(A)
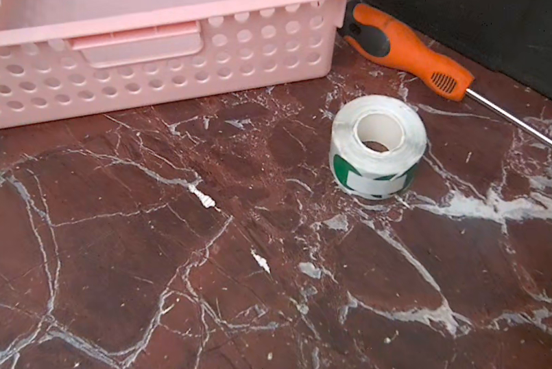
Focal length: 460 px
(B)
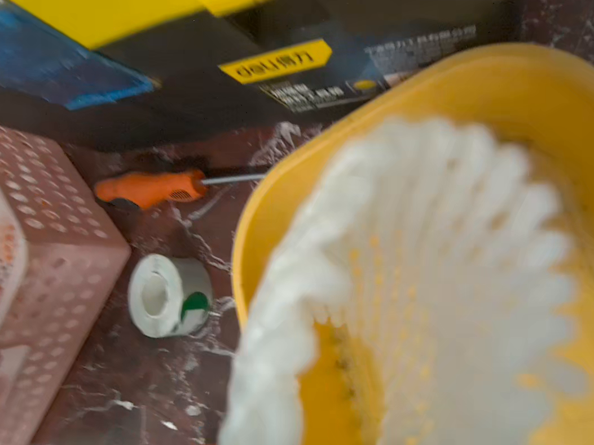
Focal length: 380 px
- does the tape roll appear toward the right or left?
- Left
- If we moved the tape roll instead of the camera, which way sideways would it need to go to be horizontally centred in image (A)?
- Left
